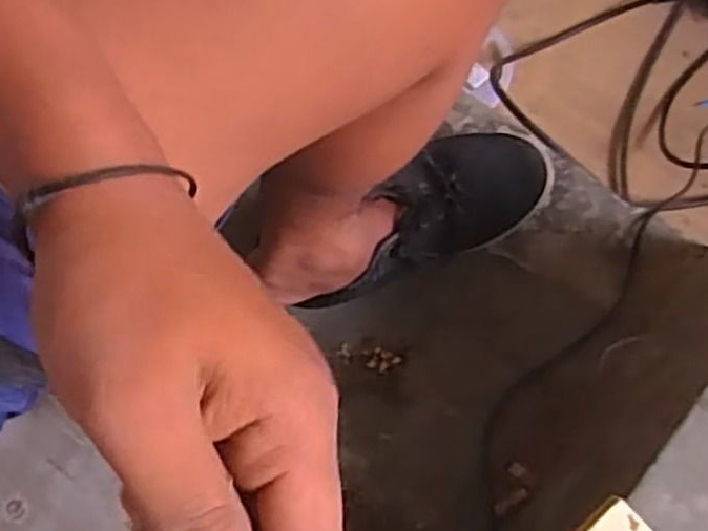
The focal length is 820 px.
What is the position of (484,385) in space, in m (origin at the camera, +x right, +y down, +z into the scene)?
(0.114, 0.104, 0.710)

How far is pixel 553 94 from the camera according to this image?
0.902 metres

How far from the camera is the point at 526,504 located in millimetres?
678

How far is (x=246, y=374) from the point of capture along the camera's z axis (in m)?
0.196

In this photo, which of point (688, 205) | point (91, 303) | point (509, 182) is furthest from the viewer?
point (688, 205)

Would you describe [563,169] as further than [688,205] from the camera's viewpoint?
No

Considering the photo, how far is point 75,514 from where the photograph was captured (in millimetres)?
471

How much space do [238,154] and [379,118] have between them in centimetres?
8.1

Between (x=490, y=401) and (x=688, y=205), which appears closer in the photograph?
(x=490, y=401)

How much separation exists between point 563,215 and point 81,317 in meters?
0.608

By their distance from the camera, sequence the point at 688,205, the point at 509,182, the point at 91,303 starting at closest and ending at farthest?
the point at 91,303 < the point at 509,182 < the point at 688,205

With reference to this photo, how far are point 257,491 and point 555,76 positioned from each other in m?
0.786

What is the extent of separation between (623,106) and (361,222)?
15.81 inches

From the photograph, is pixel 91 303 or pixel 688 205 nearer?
pixel 91 303

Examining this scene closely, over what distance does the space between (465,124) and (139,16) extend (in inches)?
20.01

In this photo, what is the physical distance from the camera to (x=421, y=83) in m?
0.364

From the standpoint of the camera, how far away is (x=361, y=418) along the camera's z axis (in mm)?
707

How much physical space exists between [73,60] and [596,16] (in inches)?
31.84

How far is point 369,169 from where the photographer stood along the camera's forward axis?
1.409ft

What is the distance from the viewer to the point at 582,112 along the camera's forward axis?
89.4 centimetres

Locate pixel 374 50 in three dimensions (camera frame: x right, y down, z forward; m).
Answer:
(0.008, -0.081, 0.305)

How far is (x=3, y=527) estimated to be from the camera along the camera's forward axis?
473mm

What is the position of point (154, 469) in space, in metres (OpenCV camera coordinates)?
(-0.045, 0.046, 0.185)
